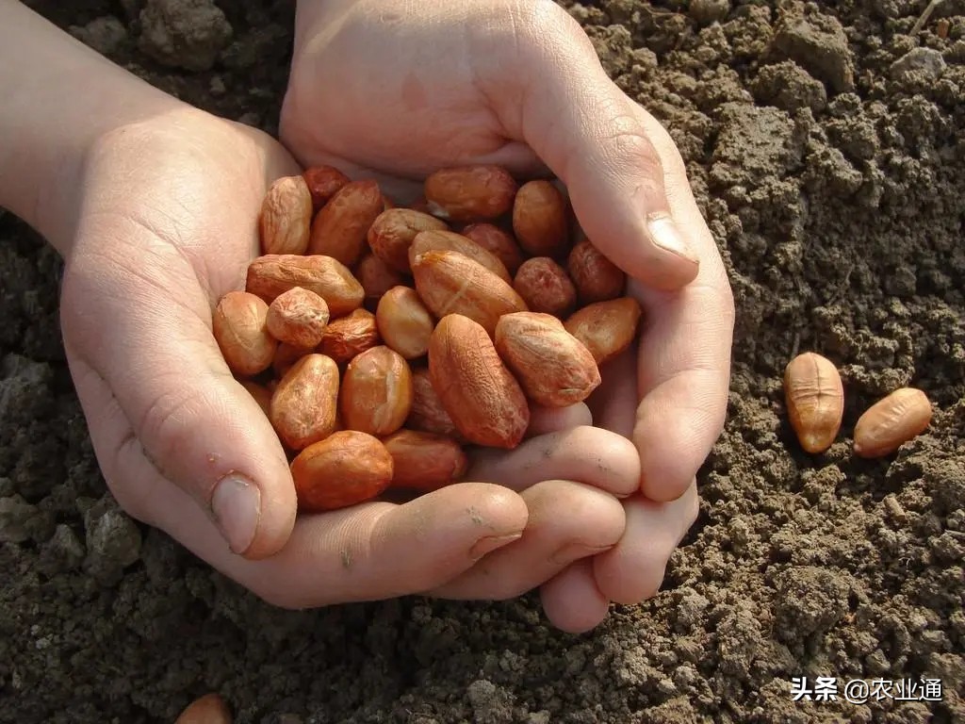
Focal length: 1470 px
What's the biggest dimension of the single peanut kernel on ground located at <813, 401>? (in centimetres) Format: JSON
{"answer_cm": 1.8}
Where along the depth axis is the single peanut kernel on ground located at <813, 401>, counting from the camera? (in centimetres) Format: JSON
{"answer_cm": 25.7}
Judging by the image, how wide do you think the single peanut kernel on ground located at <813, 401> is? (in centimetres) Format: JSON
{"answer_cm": 1.0}
